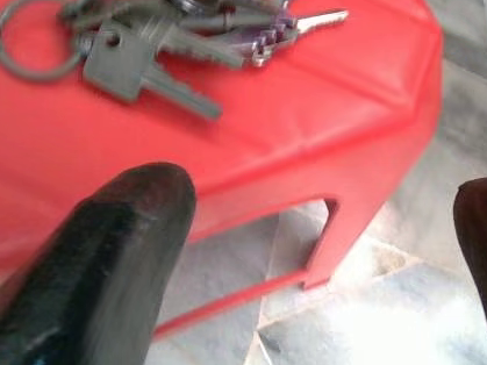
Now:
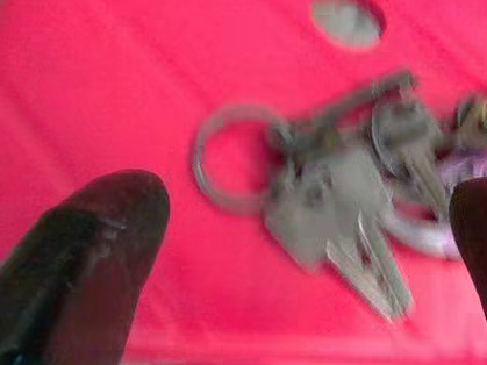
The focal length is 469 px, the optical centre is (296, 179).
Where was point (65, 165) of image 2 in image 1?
out of view
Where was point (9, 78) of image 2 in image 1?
out of view
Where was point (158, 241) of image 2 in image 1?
on the gripper
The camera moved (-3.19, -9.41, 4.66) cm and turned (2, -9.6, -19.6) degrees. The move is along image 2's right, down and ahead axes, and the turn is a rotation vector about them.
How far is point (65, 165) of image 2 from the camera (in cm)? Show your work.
Match in image 1: out of view, so can't triangulate
Depth ≈ 14.6 cm
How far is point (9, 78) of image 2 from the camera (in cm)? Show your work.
Match in image 1: out of view, so can't triangulate
Depth ≈ 15.4 cm
